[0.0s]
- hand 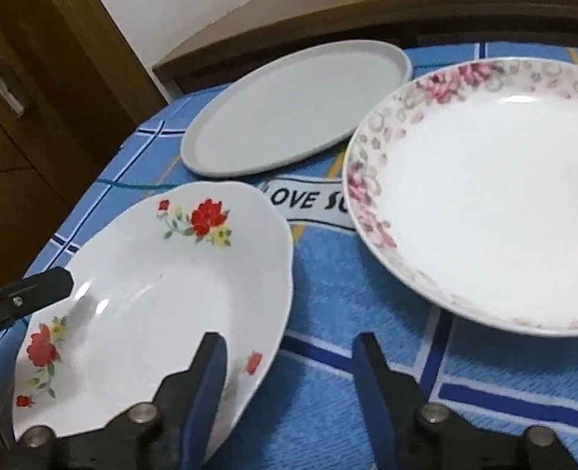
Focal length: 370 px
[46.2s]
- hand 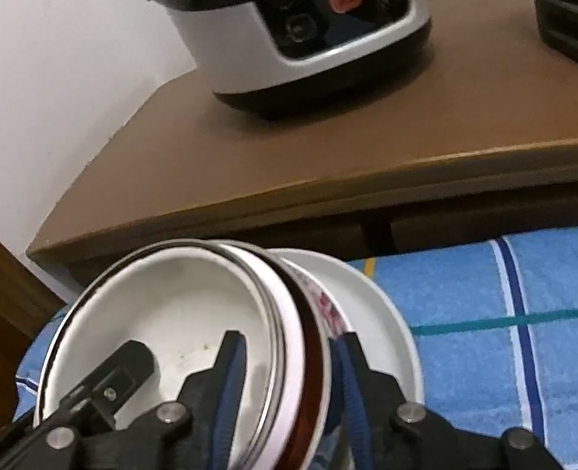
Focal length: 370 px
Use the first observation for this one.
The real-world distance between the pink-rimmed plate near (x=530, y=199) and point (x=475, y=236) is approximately 3.4 cm.
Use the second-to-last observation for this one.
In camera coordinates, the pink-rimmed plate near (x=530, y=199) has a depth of 13.8 cm.
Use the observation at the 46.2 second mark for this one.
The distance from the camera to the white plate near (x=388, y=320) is 17.5 cm.
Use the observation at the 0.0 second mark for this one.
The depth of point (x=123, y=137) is 52.5 cm.
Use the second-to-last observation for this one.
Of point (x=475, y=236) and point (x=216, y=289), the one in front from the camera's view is point (x=475, y=236).
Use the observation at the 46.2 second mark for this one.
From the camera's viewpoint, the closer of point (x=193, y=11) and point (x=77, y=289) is point (x=193, y=11).
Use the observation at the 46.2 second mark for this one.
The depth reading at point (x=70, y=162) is 41.9 cm.
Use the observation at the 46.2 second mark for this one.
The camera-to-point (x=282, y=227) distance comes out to 24.6 cm.
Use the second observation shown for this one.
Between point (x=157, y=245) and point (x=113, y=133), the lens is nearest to point (x=157, y=245).
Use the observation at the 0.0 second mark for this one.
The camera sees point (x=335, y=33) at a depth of 34.2 cm.
